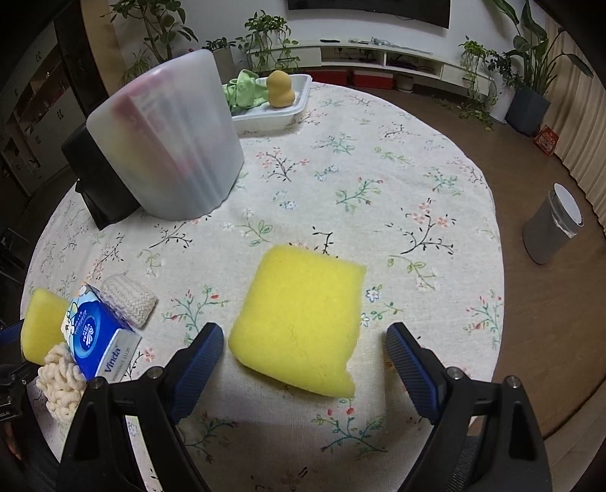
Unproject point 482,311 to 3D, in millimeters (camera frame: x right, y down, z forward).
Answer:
(118, 32, 118)

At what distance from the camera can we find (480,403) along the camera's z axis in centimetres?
5.2

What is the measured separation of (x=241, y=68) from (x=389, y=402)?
7.163 feet

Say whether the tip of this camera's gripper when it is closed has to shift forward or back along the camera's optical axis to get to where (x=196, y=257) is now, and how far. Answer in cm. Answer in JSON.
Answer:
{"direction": "forward", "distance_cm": 2.7}

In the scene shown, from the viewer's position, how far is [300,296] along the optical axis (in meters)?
0.11

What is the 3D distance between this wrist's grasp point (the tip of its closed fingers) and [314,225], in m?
0.07

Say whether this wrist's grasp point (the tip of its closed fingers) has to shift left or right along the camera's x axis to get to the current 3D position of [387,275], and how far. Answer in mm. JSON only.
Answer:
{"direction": "right", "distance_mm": 51}

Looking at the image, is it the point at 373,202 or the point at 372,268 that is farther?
the point at 373,202

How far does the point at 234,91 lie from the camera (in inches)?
9.64

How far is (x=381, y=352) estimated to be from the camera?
11.5cm

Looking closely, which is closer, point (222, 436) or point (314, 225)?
point (222, 436)

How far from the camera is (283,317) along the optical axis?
0.10 m

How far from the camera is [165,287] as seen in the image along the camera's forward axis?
0.15 m

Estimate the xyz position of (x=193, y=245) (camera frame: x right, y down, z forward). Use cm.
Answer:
(-8.4, -1.3, 16.2)

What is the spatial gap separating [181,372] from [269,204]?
0.450 ft

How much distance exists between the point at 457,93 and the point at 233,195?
245.3 centimetres

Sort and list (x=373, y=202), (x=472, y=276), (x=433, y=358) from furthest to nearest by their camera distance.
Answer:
1. (x=373, y=202)
2. (x=472, y=276)
3. (x=433, y=358)

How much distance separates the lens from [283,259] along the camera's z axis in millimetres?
119

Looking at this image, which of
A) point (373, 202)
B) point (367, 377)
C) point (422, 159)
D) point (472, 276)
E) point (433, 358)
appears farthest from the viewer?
point (422, 159)

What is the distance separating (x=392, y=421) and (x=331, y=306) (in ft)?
0.24

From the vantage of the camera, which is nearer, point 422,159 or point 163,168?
point 163,168

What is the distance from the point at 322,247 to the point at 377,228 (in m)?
0.04

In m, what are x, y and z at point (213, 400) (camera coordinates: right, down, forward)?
(-0.050, 0.077, 0.106)

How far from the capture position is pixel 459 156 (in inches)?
7.82

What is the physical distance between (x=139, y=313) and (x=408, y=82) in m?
2.19

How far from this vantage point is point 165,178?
0.458 feet

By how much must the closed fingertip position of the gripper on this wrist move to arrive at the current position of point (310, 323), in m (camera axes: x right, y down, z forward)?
(0.002, -0.010, -0.028)
